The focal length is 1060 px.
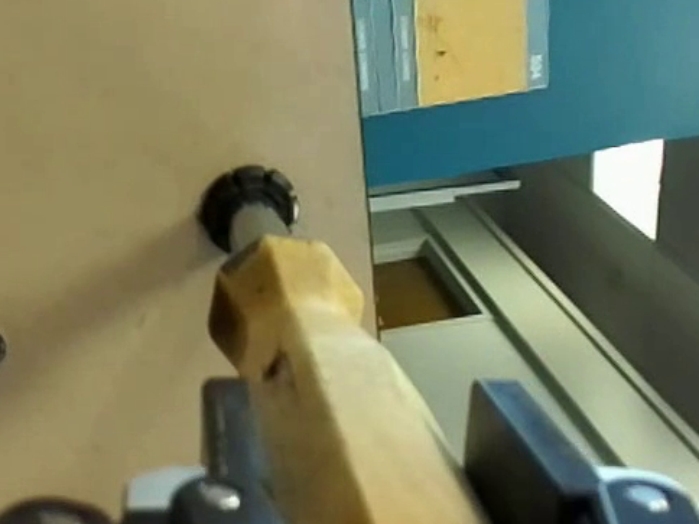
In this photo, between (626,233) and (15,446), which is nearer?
(15,446)

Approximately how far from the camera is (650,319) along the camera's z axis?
3.531 metres

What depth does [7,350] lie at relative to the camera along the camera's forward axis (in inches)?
11.77

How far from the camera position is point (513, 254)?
4181 millimetres

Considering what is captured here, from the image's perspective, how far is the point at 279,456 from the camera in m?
0.172

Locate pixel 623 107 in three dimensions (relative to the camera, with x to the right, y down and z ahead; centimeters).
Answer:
(43.8, -25.0, 186.5)

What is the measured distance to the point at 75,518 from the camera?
11.6 centimetres

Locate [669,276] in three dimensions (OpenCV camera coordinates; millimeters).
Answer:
(937, 50, 3393)

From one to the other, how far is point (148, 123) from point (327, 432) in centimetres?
14.4

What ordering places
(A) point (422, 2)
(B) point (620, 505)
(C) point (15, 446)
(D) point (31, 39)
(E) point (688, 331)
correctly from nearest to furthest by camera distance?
(B) point (620, 505)
(D) point (31, 39)
(C) point (15, 446)
(A) point (422, 2)
(E) point (688, 331)

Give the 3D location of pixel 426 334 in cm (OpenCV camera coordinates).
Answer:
(26.0, 25.6, 380.2)

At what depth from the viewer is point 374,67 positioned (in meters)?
1.749

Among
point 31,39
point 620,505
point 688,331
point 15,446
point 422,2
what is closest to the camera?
point 620,505

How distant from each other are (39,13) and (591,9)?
5.295ft

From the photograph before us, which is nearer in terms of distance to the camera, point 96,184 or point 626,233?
point 96,184

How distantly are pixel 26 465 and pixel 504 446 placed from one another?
20.0cm

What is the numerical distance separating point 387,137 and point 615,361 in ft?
6.456

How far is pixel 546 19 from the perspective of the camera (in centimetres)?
177.4

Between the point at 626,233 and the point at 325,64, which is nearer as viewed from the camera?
the point at 325,64

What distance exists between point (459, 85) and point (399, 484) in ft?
5.483

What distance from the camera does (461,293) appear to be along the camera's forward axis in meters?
4.059

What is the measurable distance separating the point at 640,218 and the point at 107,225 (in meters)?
3.377

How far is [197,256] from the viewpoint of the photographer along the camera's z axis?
301 millimetres
